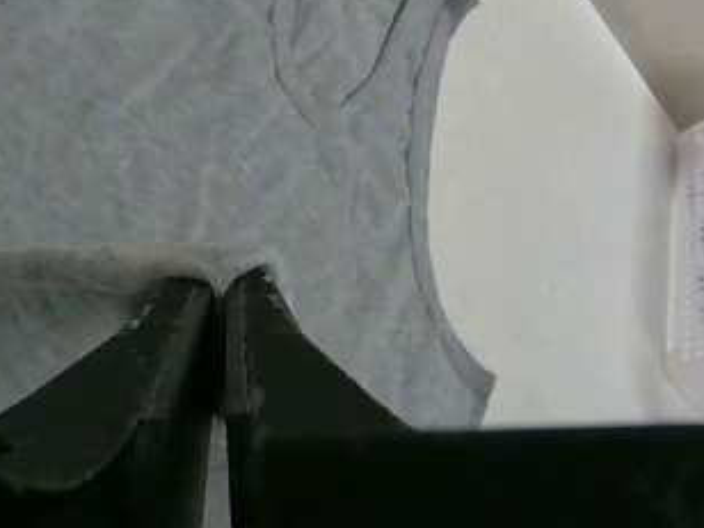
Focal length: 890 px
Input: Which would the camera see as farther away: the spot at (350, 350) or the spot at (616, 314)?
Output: The spot at (616, 314) is the more distant one.
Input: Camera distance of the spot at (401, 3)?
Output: It's roughly 562mm from the lens.
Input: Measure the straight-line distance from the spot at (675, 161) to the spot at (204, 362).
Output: 903mm or so.
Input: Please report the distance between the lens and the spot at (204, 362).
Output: 98mm, roughly.
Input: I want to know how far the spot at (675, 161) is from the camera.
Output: Estimated at 927mm.
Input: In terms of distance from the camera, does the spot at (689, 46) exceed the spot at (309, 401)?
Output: yes
